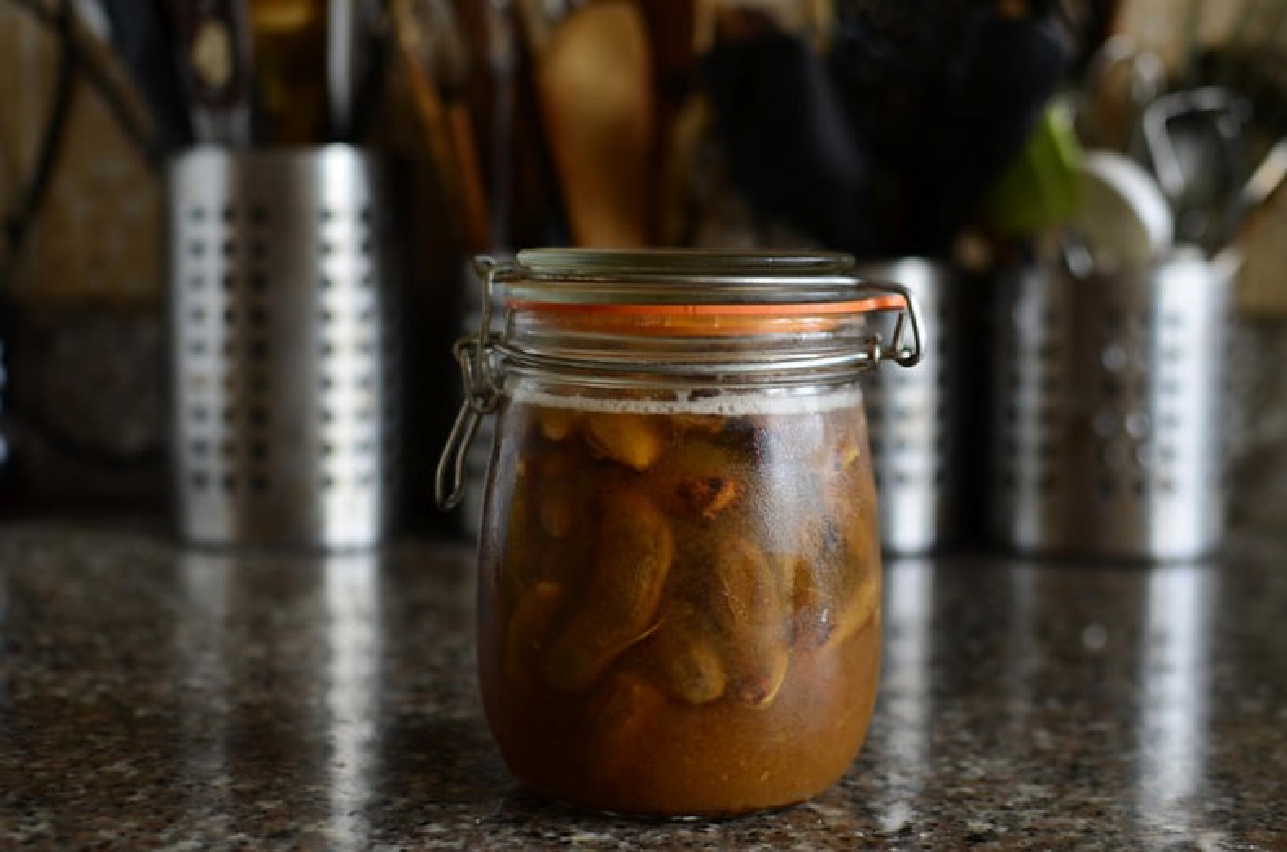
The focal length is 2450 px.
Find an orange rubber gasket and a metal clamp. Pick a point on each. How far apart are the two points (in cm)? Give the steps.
Orange rubber gasket: at (719, 308), depth ~ 62.0 cm
Metal clamp: at (473, 393), depth ~ 65.9 cm
Offset across the image ~ 6.8 cm
Depth offset = 65.9 - 62.0 = 3.9 cm
Distance = sqrt(offset across the image**2 + depth offset**2) = sqrt(6.8**2 + 3.9**2) = 7.8 cm
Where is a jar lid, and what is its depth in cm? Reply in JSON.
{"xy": [667, 311], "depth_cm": 61.8}
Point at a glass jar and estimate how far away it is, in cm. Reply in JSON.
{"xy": [678, 523], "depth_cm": 61.5}
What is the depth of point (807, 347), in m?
0.632
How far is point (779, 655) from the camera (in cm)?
62.4
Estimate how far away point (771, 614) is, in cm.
62.2
